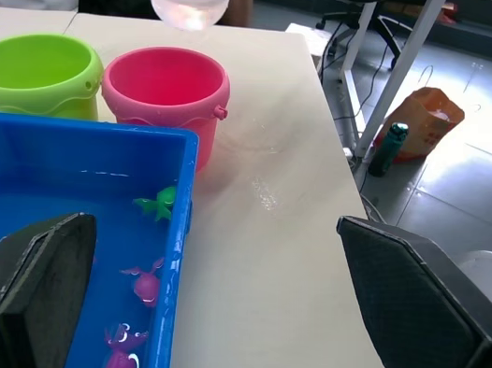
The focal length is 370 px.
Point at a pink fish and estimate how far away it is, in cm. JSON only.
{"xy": [124, 341], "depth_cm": 24.3}
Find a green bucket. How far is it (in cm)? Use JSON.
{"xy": [64, 85], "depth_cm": 32.0}
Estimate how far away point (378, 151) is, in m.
1.416
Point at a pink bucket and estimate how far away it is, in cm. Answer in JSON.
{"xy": [166, 87], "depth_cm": 39.7}
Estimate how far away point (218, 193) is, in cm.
37.6
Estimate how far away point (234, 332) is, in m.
0.272
